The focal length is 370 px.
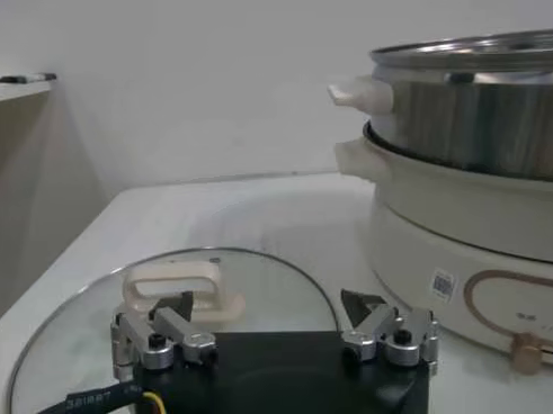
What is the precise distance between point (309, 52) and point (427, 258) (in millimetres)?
446

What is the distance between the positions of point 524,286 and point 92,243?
499 millimetres

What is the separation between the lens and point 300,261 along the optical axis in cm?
43.9

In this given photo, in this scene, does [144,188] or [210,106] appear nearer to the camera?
[210,106]

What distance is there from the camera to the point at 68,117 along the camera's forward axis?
25.75 inches

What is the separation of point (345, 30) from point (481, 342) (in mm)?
510

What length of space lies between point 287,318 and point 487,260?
17.2 centimetres

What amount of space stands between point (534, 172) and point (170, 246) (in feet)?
1.305

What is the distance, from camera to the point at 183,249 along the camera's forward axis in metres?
0.483

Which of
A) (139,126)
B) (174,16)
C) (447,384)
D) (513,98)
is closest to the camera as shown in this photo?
(513,98)

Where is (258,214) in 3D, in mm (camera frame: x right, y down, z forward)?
(-29, 11, 567)

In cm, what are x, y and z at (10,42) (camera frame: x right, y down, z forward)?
(-45.7, -28.4, 60.2)

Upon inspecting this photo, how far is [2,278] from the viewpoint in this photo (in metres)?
0.781

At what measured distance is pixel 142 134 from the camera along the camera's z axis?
0.673m

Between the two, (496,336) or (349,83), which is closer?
(496,336)

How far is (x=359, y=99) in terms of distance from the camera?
0.304 m

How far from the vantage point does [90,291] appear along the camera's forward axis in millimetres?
404

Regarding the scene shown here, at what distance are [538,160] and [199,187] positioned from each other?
1.787 feet

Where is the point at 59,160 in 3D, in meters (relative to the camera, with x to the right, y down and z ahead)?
(-0.421, -0.090, 0.685)

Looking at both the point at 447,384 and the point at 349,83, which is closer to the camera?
the point at 447,384

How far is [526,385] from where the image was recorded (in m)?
0.274

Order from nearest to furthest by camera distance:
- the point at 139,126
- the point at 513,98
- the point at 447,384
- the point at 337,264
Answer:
the point at 513,98
the point at 447,384
the point at 337,264
the point at 139,126

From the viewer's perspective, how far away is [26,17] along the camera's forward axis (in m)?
0.589
